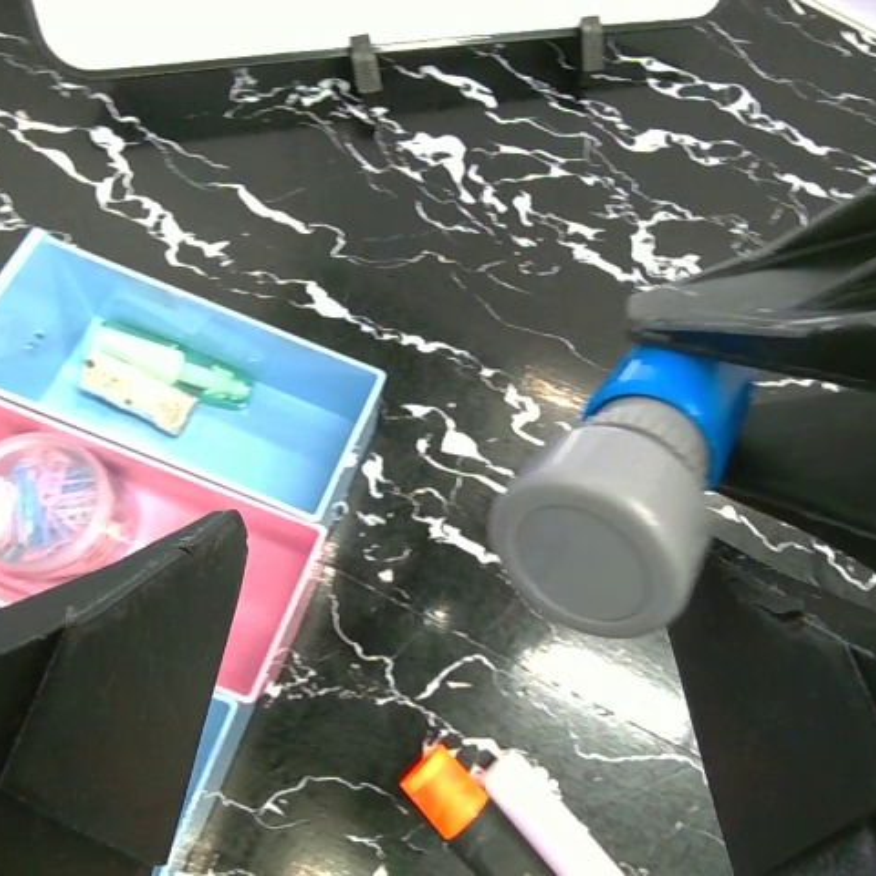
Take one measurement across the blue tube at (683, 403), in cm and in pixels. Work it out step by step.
Physical size ~ 2.6 cm
Edge pixels: (617, 366), (738, 433)
Size in pixels = sqrt((738 - 617)**2 + (433 - 366)**2) = 138 px
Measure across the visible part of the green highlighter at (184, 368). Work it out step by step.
Physical size ~ 8.2 cm
Edge pixels: (98, 328), (248, 398)
Size in pixels = sqrt((248 - 98)**2 + (398 - 328)**2) = 166 px
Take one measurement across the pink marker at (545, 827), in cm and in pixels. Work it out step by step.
Physical size ~ 2.2 cm
Edge pixels: (529, 841), (567, 809)
Size in pixels = sqrt((567 - 529)**2 + (841 - 809)**2) = 50 px
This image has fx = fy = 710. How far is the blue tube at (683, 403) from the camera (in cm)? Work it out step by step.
Depth = focal length * physical size / size in pixels = 710 * 2.6 / 138 = 13.4 cm
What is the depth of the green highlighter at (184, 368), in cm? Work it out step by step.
Depth = focal length * physical size / size in pixels = 710 * 8.2 / 166 = 35.1 cm
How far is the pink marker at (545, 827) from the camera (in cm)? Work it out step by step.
Depth = focal length * physical size / size in pixels = 710 * 2.2 / 50 = 31.2 cm
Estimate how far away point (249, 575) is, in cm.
34.9
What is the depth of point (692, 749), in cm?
35.9
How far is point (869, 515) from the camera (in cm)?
11.9
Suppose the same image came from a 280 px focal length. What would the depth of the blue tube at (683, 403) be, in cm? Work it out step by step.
Depth = focal length * physical size / size in pixels = 280 * 2.6 / 138 = 5.3 cm
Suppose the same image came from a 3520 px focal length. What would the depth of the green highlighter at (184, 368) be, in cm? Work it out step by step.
Depth = focal length * physical size / size in pixels = 3520 * 8.2 / 166 = 173.9 cm
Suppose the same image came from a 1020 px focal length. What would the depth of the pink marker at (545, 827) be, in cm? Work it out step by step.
Depth = focal length * physical size / size in pixels = 1020 * 2.2 / 50 = 44.9 cm
